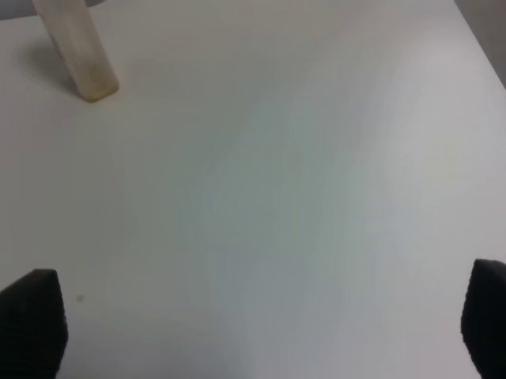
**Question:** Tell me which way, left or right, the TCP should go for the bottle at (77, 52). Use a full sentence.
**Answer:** To line up with the bottle at (77, 52), the gripper must shift left.

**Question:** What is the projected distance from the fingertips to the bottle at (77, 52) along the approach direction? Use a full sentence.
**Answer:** In the gripper's forward direction, the gap from the tips to the bottle at (77, 52) measures 378 mm.

